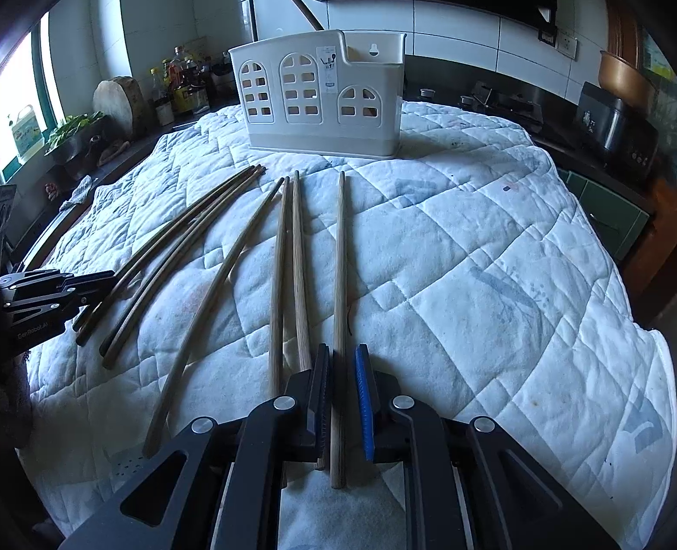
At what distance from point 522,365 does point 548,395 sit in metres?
0.025

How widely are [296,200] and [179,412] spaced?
171mm

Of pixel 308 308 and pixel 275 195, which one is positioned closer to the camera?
pixel 308 308

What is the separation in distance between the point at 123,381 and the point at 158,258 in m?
0.104

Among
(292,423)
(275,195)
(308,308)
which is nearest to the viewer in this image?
(292,423)

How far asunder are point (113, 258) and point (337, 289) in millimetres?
221

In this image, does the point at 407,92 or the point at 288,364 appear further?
the point at 407,92

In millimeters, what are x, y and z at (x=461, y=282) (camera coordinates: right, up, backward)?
(75, -4, -150)

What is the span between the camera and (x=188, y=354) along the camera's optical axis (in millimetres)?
125

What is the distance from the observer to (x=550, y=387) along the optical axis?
100mm

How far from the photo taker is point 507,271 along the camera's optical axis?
15.4cm

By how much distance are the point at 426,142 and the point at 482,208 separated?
14.5 cm

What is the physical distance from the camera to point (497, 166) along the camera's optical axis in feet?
0.841

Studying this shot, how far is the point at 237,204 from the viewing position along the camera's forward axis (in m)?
0.218

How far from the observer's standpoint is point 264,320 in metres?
0.141

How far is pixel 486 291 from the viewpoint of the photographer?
0.476 feet

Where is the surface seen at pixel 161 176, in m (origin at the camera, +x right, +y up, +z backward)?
(-0.249, 0.143, -0.298)

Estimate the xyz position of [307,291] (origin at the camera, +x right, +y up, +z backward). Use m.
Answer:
(-0.018, -0.009, -0.153)

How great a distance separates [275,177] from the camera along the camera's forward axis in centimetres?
24.4

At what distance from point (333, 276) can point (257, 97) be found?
24.0 centimetres

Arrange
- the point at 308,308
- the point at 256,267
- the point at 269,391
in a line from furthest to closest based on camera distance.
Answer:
the point at 256,267 → the point at 308,308 → the point at 269,391

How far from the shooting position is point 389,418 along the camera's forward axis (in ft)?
0.244

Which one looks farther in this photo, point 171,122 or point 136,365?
point 171,122
